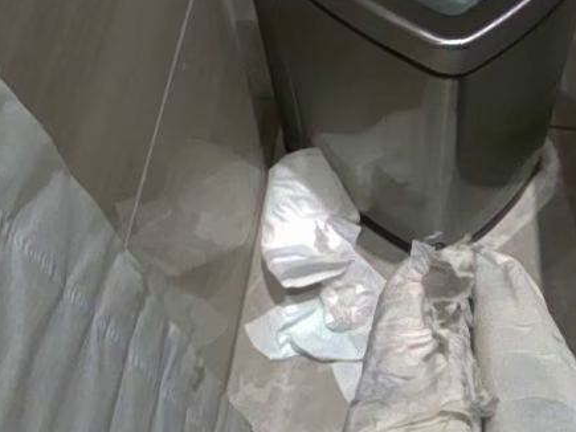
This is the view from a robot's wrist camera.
Question: How far would I have to move to get from the spot at pixel column 122, row 105 to the square steel-rimmed bin @ column 404, row 94 in a straight line, in inches? Tell me briefly.
Answer: Just about 7.5 in.

Question: Need the closer of the spot at pixel column 72, row 61 and the spot at pixel column 36, row 365 to the camera. Reply in plain English.
Answer: The spot at pixel column 36, row 365, by the look of it.

Question: How distant is the spot at pixel column 72, row 61 from the spot at pixel column 158, row 370, in inches? Tell me briefly.
Answer: About 7.4 in, straight-line.

